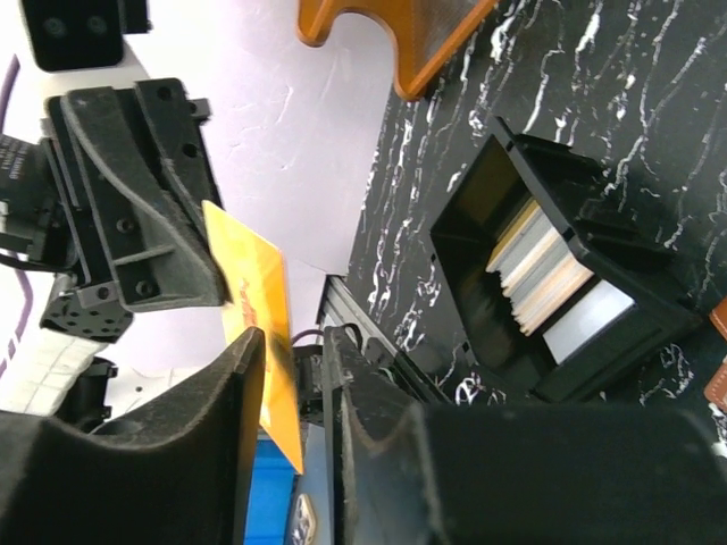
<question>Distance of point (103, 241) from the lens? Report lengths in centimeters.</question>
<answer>21.0</answer>
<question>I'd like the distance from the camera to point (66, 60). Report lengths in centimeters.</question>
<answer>21.7</answer>
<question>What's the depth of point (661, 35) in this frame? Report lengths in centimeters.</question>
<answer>34.5</answer>
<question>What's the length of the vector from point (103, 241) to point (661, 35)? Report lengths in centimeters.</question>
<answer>36.9</answer>
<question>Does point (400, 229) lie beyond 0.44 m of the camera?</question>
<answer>Yes.</answer>
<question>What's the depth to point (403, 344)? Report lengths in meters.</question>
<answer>0.611</answer>
